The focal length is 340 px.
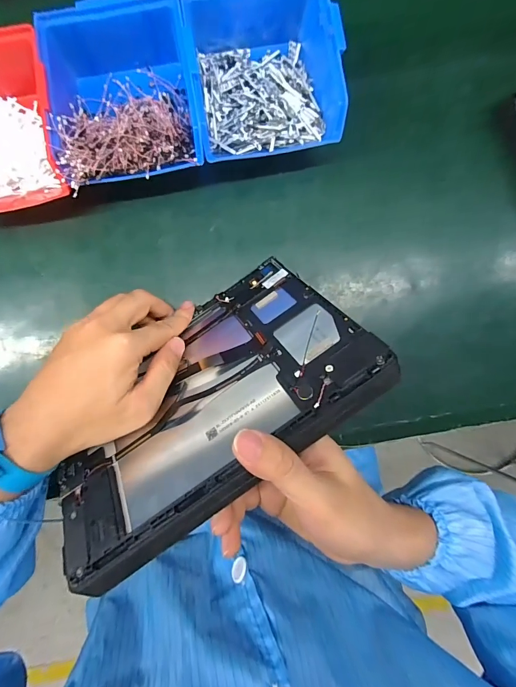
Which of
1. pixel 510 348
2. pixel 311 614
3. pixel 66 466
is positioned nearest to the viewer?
pixel 66 466

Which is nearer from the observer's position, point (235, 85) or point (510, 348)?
point (235, 85)

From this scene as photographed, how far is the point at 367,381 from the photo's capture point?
21.8 cm

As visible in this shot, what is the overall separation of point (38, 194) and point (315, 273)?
282mm

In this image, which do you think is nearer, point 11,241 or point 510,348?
point 11,241

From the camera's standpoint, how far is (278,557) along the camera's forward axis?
32.9cm

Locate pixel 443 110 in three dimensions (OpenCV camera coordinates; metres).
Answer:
(0.183, -0.235, 0.355)

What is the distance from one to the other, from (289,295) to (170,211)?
153 millimetres

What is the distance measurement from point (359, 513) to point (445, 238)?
0.28 m

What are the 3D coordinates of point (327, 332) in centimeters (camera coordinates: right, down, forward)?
(4.6, -0.9, 24.5)

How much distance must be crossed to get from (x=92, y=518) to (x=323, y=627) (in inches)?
7.53

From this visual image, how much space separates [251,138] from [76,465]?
12.22 inches

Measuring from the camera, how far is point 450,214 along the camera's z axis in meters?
0.35

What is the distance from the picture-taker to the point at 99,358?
0.733 feet

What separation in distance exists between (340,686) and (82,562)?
182 millimetres

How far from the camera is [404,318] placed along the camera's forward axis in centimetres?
34.7

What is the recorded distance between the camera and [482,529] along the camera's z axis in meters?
0.27

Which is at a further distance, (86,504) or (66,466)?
(66,466)

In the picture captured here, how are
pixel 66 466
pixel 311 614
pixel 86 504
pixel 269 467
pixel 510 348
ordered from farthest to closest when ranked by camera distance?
pixel 510 348 → pixel 311 614 → pixel 66 466 → pixel 86 504 → pixel 269 467

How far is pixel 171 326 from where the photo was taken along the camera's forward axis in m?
0.28

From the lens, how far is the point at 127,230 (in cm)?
32.2

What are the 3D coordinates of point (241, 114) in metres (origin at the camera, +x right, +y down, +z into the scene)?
(-0.017, -0.209, 0.303)

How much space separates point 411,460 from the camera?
111.4cm
